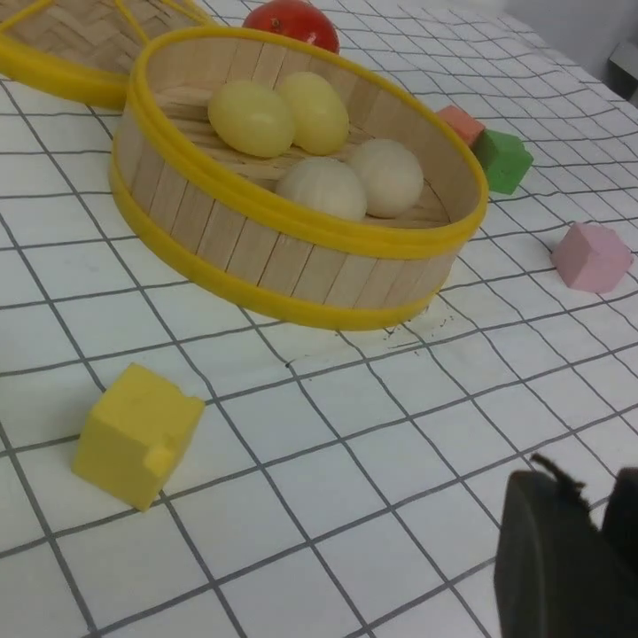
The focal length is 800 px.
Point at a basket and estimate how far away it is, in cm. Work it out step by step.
Location: (322, 271)
Endpoints: (126, 104), (453, 257)
Apparent size = √((453 - 126)² + (257 - 104)²) = 361 px
True size ≈ 19.5 cm
Distance from the camera = focal length × true size / apparent size = 800 × 19.5 / 361 = 43.2 cm
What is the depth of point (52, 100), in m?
0.50
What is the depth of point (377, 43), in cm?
79.0
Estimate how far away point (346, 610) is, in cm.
30.8
